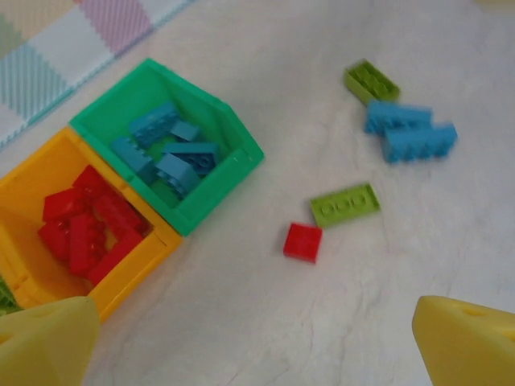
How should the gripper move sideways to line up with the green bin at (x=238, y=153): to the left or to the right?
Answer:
Left.
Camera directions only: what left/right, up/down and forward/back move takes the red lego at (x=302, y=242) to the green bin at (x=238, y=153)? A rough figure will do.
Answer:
0.06 m left, 0.09 m up, 0.03 m forward.
